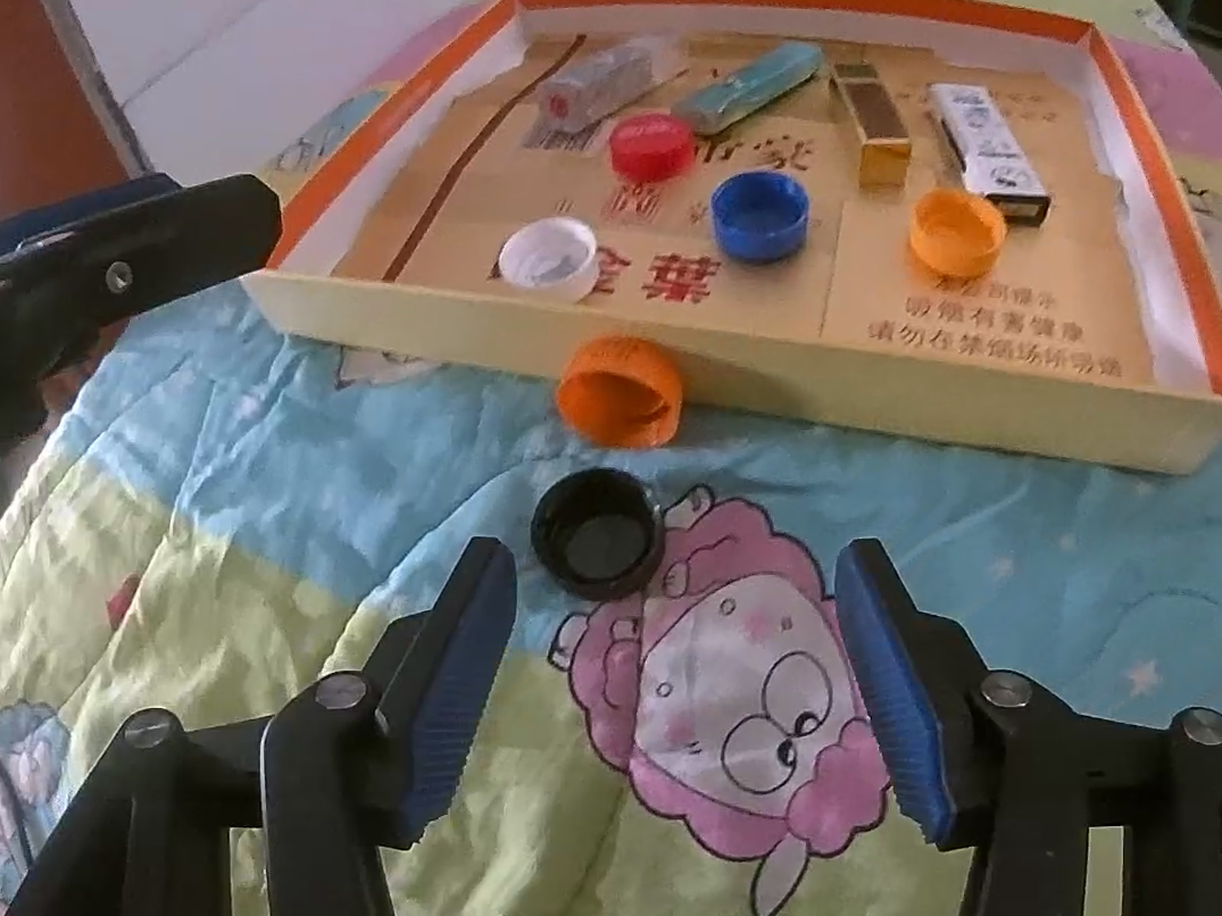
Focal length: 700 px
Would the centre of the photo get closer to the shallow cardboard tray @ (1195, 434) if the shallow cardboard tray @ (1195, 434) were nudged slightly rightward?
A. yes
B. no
B.
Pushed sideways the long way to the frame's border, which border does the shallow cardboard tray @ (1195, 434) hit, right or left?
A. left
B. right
A.
